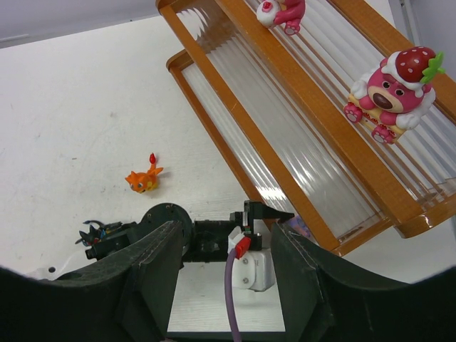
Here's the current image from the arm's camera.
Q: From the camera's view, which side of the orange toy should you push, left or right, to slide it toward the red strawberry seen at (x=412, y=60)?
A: Left.
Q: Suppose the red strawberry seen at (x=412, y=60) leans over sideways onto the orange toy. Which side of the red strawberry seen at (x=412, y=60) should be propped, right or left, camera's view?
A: Left.
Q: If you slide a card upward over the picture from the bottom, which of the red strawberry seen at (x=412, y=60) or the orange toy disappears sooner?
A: The orange toy.
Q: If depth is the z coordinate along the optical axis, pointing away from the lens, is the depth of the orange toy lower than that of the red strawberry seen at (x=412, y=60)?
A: No.
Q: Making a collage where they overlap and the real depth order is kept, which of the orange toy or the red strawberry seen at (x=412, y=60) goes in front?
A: The red strawberry.
